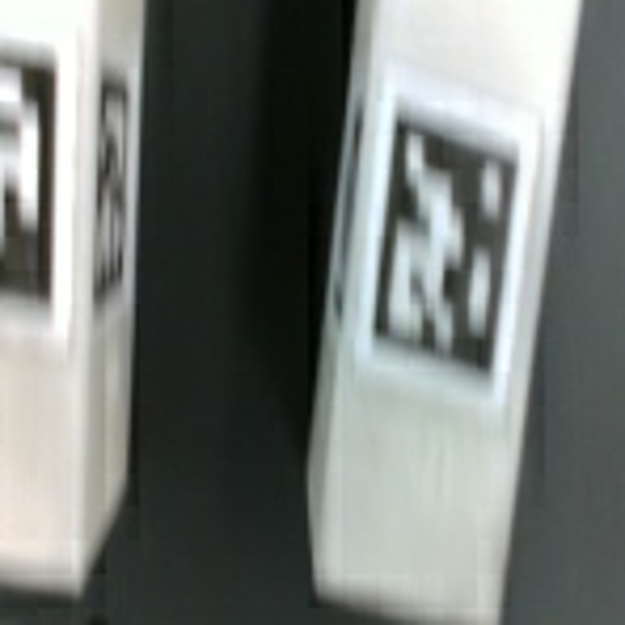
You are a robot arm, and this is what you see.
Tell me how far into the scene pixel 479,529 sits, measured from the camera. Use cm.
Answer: 10.4 centimetres
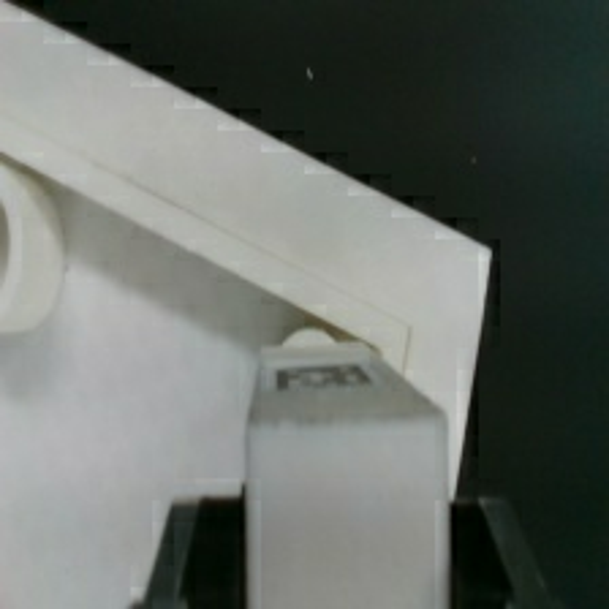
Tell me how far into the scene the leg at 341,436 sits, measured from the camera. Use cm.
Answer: 6.7 centimetres
